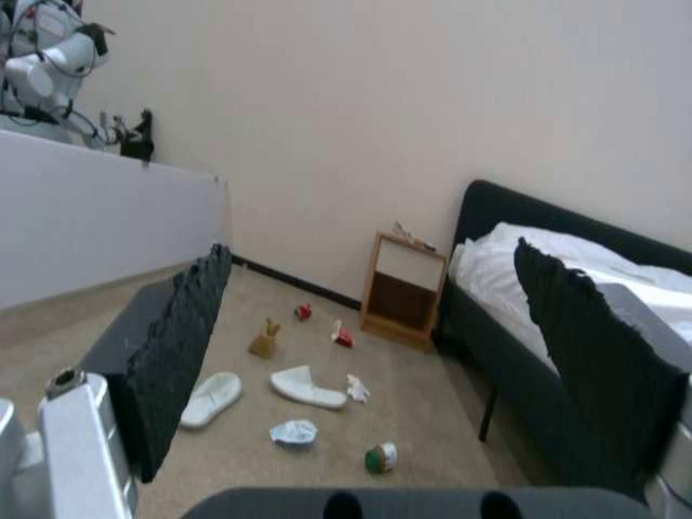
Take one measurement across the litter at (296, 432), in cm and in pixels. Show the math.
Physical span ≈ 12.9 cm
Edges: (269, 432), (316, 432)
Span in the image = 316 − 269 = 47 px
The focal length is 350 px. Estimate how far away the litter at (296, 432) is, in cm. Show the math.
Depth = focal length × physical span / span in the image = 350 × 12.9 / 47 = 96.1 cm
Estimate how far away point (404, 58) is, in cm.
223.3
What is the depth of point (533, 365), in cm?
111.0
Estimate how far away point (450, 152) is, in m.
2.272
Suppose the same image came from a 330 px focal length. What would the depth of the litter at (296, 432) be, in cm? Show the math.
Depth = focal length × physical span / span in the image = 330 × 12.9 / 47 = 90.6 cm
